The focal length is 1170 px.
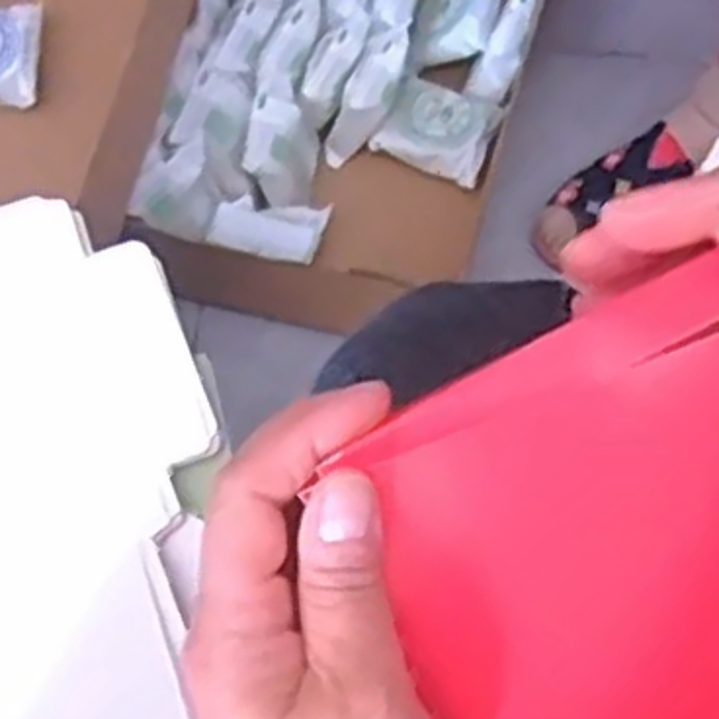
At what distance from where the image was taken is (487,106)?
966 mm

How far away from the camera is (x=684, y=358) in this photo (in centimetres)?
28.4

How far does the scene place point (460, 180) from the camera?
3.162ft

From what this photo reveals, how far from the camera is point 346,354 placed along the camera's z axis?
374 mm

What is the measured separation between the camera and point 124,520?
0.627 meters

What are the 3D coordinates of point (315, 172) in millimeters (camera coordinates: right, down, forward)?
(-36, -146, 979)

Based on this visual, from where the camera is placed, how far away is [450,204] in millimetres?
964

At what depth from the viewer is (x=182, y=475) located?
64.2 centimetres

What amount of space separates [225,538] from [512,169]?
80.8 cm

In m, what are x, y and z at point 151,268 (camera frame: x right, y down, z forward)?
(-0.119, -0.050, 0.682)

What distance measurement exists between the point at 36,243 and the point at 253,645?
1.528 ft

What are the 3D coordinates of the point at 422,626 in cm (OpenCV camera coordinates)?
(1.6, 6.6, 28.3)

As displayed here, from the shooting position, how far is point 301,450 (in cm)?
27.9

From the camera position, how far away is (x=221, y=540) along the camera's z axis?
0.267 meters
